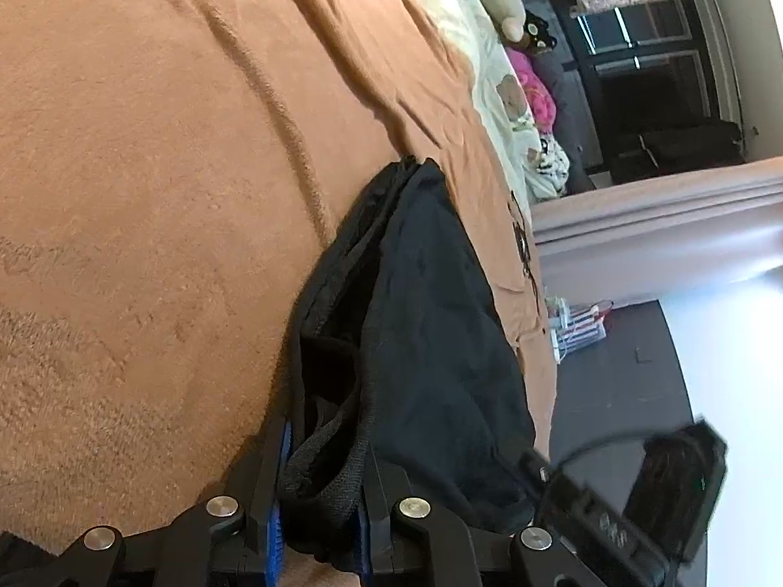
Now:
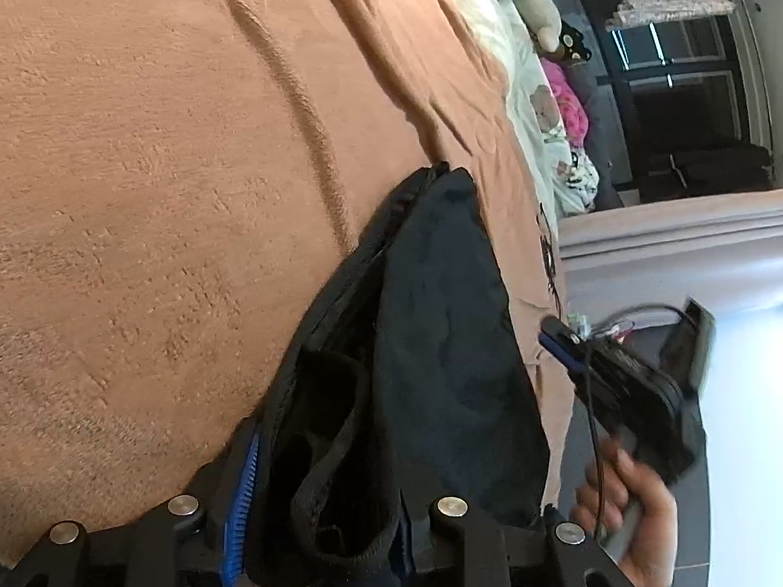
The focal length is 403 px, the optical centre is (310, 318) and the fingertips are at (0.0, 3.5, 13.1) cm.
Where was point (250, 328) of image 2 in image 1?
[247, 314]
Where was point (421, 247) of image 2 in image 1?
[401, 237]
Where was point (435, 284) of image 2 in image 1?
[416, 272]
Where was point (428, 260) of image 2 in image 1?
[408, 250]
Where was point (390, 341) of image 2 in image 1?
[378, 326]
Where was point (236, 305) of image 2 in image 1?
[233, 293]
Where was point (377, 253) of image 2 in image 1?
[355, 245]
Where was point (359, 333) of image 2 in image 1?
[340, 319]
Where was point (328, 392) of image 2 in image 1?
[326, 370]
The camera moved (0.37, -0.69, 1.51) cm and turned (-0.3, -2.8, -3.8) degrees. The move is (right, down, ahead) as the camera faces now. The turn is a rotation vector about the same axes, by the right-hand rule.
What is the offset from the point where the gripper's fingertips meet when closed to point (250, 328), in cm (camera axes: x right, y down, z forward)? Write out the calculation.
In image 1: (247, 314)
Lens distortion: small
Without the rotation = (247, 314) rotated by (0.3, 2.8, 3.8) degrees = (267, 308)
Parallax in y = 308 - 328 = -20 px
Pixels from centre = 308 - 318 = -10 px
Depth = (focal length · move down - pixels from centre · move ahead) / parallax = (403 · (-0.69) - (-10) · 1.51) / (-20) = (-278.07 - (-15.1)) / (-20) = -262.97 / (-20) = 13.1 cm
Right of the camera = (x - centre x) · depth / focal length = (250 - 310) · 13.1 / 403 = -2.0 cm
Down from the camera = (y - centre y) · depth / focal length = (328 - 318) · 13.1 / 403 = 0.3 cm
From the fingertips = (right, down, depth) - fingertips = (-2.0, 0.3, 13.1) - (0.0, 3.5, 13.1) = (-2.0, -3.2, 0.0) cm
Is that point where the fingertips would close? no
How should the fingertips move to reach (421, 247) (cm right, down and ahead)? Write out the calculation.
In image 1: (401, 237)
Lens distortion: small
Without the rotation = (401, 237) rotated by (0.3, 2.8, 3.8) degrees = (427, 241)
Parallax in x = 427 - 421 = 6 px, too small to triangulate
Depth ≈ 21.0 cm
Right of the camera ≈ 6.0 cm
Down from the camera ≈ -3.9 cm
From the fingertips = (right, down, depth) - fingertips = (6.0, -3.9, 21.0) - (0.0, 3.5, 13.1) = (6.0, -7.4, 7.9) cm
Is that point where the fingertips would close? no
